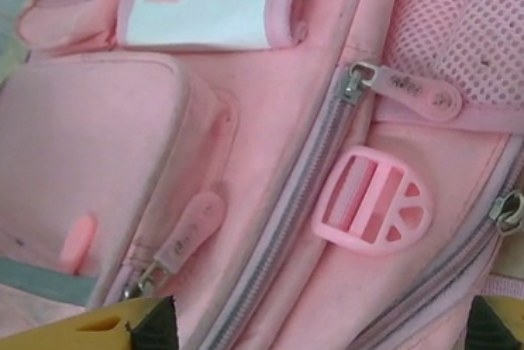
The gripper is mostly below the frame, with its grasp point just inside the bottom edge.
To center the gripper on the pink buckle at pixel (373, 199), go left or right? Right.
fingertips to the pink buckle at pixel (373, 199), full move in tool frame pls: Right: 1.4 centimetres, then down: 2.1 centimetres, then forward: 7.2 centimetres.
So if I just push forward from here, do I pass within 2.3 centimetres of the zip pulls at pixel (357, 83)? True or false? True.
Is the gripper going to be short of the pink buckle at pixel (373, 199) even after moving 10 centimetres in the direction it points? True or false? False.
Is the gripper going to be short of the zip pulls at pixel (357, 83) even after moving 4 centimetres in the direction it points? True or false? True.
